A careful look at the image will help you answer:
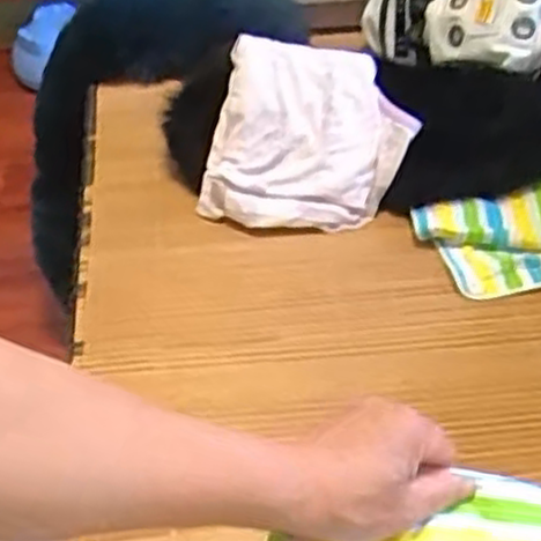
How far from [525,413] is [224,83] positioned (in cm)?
41.1

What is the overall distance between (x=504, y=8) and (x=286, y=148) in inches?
9.50

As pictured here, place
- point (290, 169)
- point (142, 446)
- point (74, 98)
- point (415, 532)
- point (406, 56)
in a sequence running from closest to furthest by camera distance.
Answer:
point (142, 446) → point (415, 532) → point (290, 169) → point (406, 56) → point (74, 98)

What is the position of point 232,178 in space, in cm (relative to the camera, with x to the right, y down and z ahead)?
(-3.4, -8.4, 79.5)

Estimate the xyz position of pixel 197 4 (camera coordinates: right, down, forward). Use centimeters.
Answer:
(-8.2, -29.8, 96.7)

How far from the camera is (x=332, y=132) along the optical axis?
0.797 metres

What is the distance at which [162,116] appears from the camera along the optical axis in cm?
88.1

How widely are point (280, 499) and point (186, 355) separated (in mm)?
292

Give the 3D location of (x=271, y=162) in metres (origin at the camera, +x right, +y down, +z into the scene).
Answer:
(0.001, -0.099, 0.796)

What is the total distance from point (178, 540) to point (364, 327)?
9.24 inches

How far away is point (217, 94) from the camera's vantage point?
33.37 inches

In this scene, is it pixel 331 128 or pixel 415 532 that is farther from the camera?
pixel 331 128

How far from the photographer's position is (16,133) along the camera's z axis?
63.83 inches

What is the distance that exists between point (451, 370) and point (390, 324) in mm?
65

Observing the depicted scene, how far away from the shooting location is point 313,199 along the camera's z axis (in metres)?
0.790

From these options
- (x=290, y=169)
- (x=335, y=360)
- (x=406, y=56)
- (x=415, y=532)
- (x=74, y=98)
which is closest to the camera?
(x=415, y=532)

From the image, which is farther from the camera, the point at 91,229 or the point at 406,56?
the point at 406,56

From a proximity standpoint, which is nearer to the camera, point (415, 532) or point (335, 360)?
point (415, 532)

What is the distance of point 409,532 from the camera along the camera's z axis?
1.564ft

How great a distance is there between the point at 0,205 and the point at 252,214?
0.851 meters

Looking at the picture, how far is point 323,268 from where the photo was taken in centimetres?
76.7

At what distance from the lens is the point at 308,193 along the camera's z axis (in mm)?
790

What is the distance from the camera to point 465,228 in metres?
0.776
